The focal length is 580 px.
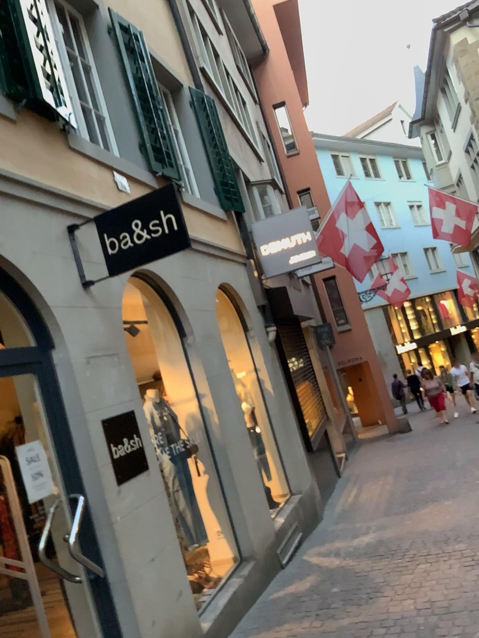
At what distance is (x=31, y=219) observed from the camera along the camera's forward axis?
131 inches

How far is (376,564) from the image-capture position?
184 inches

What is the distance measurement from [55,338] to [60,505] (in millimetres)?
946

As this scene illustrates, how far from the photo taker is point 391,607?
383cm

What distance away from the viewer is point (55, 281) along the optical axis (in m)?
3.39

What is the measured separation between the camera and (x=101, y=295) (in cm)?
383

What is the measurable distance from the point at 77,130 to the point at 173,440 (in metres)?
2.57

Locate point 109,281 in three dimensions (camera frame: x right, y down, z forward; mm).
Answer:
(-901, -259, 3975)

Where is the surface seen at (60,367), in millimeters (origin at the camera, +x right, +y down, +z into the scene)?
(-1028, 281, 3300)

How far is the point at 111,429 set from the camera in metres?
3.50

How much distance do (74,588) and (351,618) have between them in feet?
5.94

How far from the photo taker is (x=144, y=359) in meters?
4.49

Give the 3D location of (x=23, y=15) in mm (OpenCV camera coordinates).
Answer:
(-1406, -1976, 3729)

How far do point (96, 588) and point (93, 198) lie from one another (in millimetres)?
2594

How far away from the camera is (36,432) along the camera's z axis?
3.33 m

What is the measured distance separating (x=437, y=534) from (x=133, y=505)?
9.48 feet

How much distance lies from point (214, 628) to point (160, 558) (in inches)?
33.3

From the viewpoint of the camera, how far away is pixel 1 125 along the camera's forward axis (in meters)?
3.34
